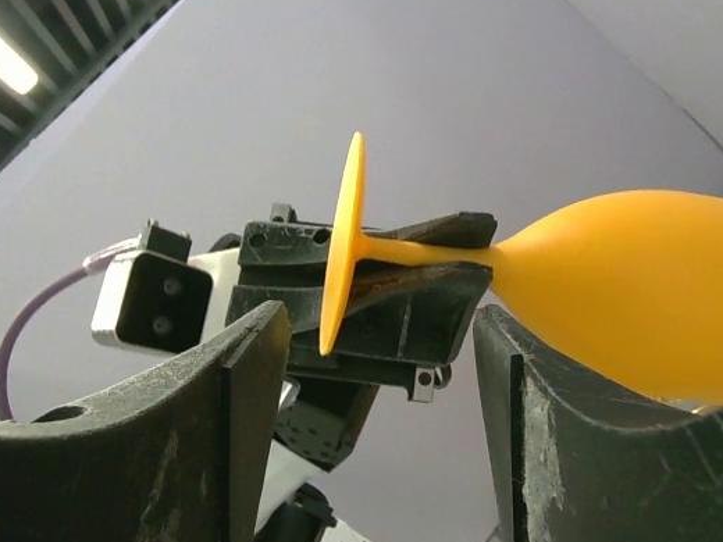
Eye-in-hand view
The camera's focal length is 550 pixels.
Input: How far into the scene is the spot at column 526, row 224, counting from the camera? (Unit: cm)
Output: 84.5 cm
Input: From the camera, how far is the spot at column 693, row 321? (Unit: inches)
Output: 7.0 in
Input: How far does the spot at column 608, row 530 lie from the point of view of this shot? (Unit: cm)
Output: 6.0 cm
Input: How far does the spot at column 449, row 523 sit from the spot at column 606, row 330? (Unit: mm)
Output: 776 mm
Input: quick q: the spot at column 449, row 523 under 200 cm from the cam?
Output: Yes
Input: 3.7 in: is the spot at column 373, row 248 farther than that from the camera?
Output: Yes
